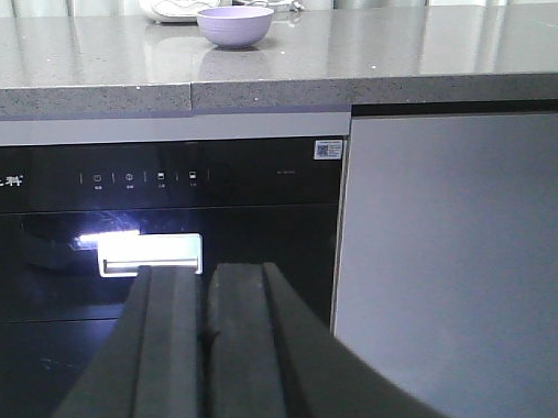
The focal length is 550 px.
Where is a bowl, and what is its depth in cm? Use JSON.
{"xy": [233, 28], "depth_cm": 89.3}
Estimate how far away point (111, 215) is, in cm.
83.9
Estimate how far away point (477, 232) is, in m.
0.854
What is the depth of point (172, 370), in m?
0.081
